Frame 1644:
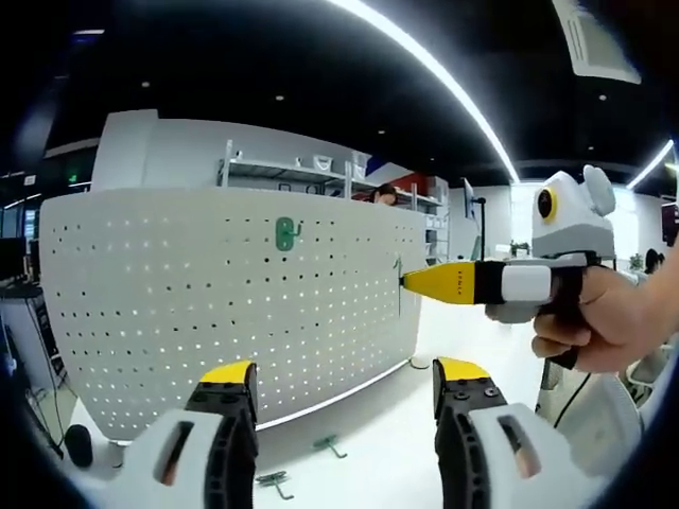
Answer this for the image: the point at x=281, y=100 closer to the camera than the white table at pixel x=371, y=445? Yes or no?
No

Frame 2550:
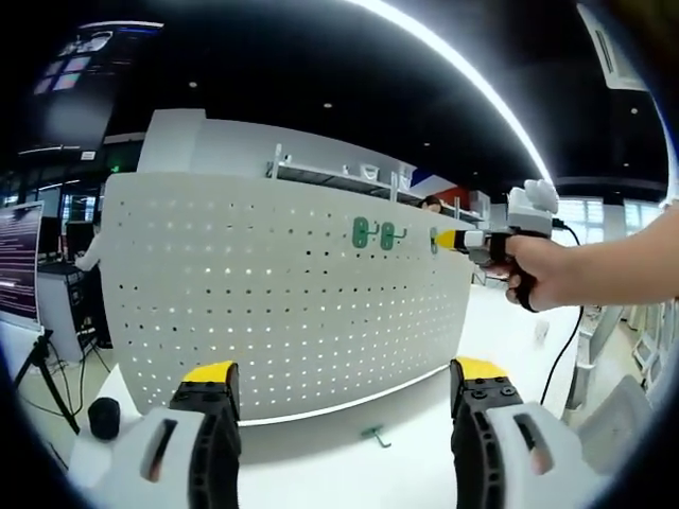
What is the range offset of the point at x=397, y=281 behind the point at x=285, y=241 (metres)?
0.09

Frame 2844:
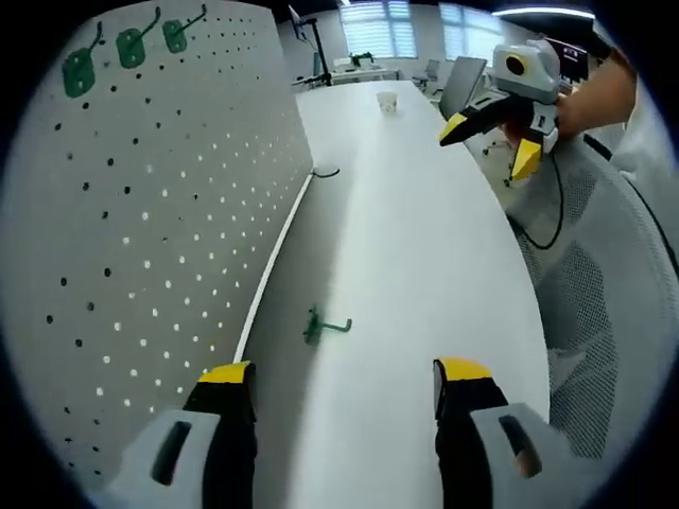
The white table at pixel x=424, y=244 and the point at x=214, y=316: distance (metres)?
0.26

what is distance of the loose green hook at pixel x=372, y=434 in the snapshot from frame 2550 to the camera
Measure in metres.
0.28

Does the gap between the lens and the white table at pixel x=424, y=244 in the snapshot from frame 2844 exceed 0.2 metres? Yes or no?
Yes

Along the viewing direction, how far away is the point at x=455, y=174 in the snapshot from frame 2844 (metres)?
0.37

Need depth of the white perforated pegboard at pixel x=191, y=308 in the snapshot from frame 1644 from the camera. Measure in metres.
0.22

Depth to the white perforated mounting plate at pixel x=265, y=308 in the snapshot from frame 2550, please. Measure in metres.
0.27

